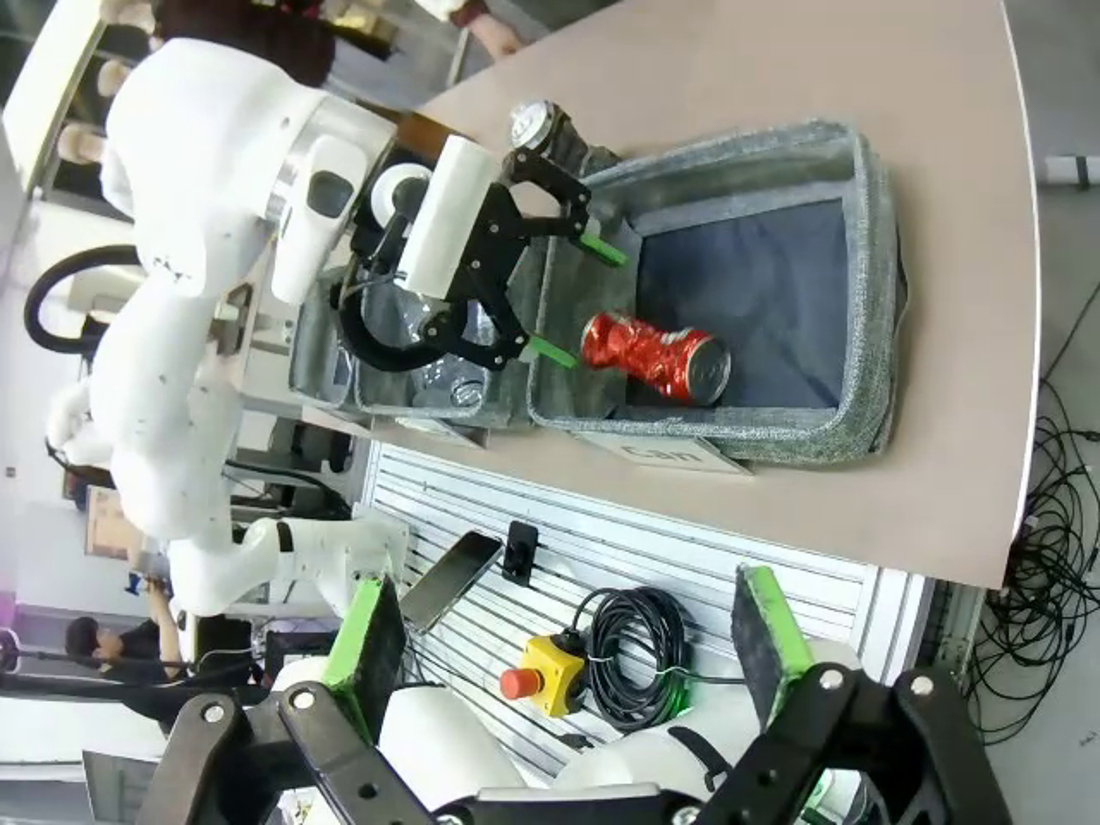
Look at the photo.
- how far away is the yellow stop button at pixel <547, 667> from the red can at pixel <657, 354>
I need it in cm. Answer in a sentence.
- distance from the red can at pixel <657, 354> to the yellow stop button at pixel <547, 667> is roughly 42.3 cm
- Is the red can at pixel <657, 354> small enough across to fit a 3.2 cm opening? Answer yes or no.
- No.
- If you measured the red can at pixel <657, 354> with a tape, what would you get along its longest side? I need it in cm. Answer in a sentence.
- The actual length of the red can at pixel <657, 354> is close to 12.1 cm.
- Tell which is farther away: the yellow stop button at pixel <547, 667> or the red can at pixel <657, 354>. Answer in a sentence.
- Seen from the camera, of the yellow stop button at pixel <547, 667> and the red can at pixel <657, 354> the further one is the yellow stop button.
